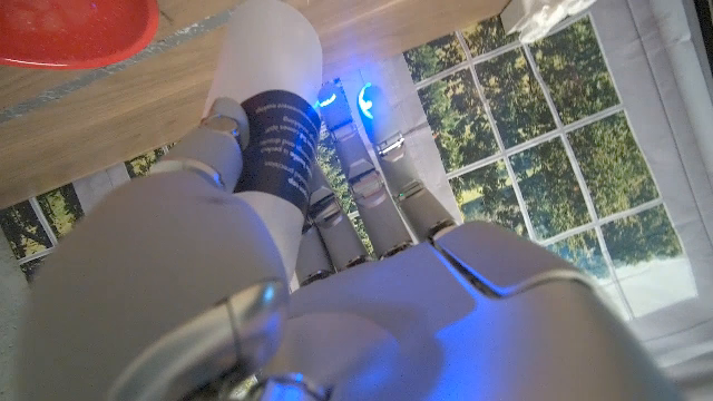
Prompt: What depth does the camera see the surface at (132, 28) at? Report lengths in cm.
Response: 23.0 centimeters

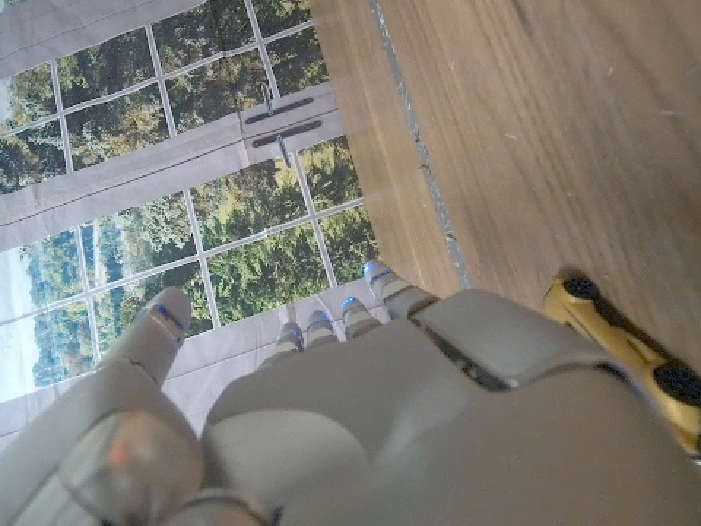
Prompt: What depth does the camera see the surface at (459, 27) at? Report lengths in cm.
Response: 19.9 centimeters

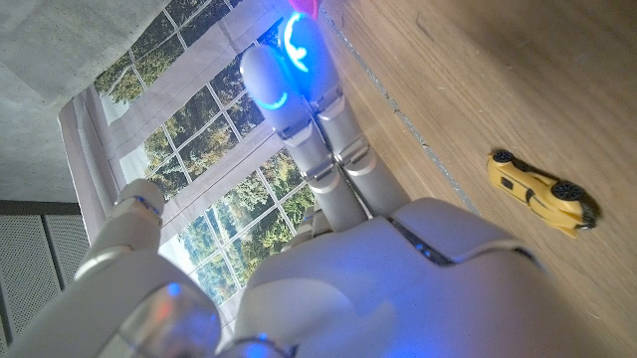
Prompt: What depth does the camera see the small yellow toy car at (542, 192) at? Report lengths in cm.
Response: 15.0 centimeters

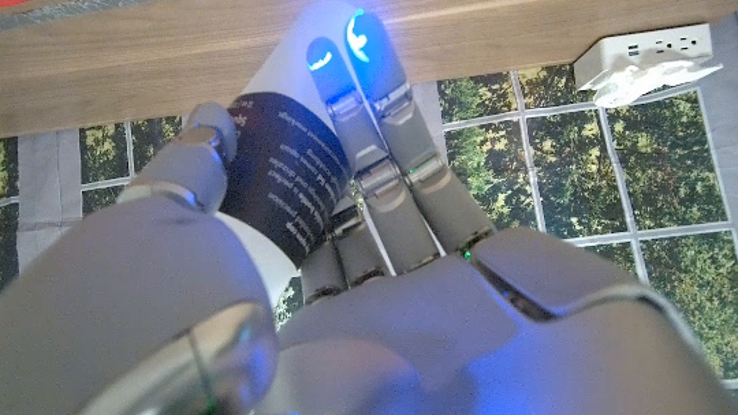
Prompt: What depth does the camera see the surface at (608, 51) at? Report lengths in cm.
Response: 43.9 centimeters

